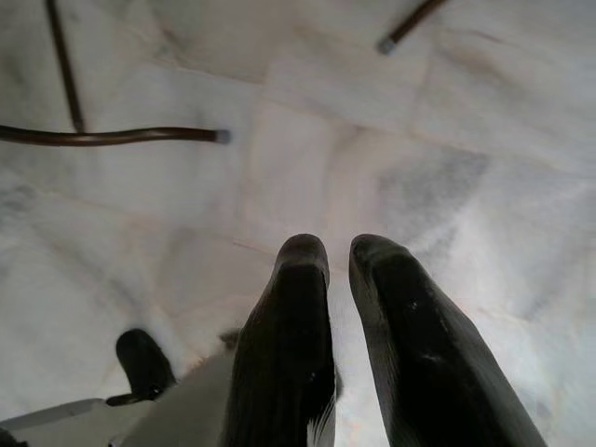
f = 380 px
Point (x=137, y=317) — depth? Tell me briefly.
The depth of point (x=137, y=317) is 682 mm.

Estimate how far from the lens point (x=436, y=74) is. Tell me briefly.
The depth of point (x=436, y=74) is 669 mm.

What's the distance to point (x=575, y=372) from the camera position? Tell me briefly.
From the viewpoint of this photo, point (x=575, y=372) is 585 mm away.

Let me know the depth of point (x=467, y=231). Tell me briefly.
Looking through the camera, point (x=467, y=231) is about 630 mm away.

